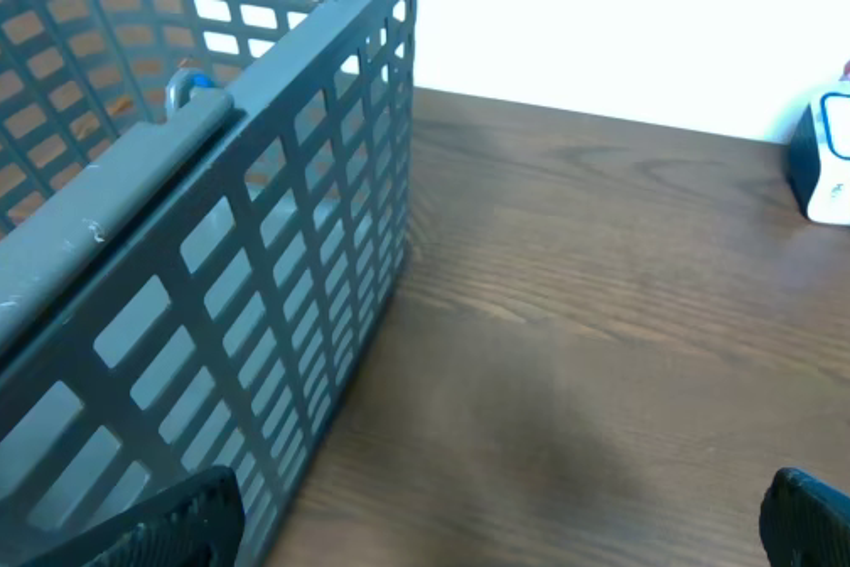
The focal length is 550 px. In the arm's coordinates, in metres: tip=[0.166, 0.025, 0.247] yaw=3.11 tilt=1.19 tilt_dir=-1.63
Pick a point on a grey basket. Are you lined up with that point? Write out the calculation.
Grey basket: pixel (169, 309)
Where the gripper would land if it went straight down: below the picture
Error right in the picture ≈ -0.092 m
Error up in the picture ≈ 0.064 m
Picture right, in the arm's axes = (cos(yaw), sin(yaw)) = (cos(3.11), sin(3.11)) = (-1.000, 0.032)
Picture up, in the arm's axes = (-sin(yaw), cos(yaw)) = (-0.032, -1.000)
Move = error right × picture right + error up × picture up = -0.092 × (-1.000, 0.032) + 0.064 × (-0.032, -1.000) = (0.090, -0.067) m
Goal = tip + move = (0.166, 0.025) + (0.090, -0.067) = (0.256, -0.042) m
Distance to move = √(0.090² + (-0.067)²) = 0.112 m
Lined up (within 0.02 m)? 0.112 ≥ 0.02, so no
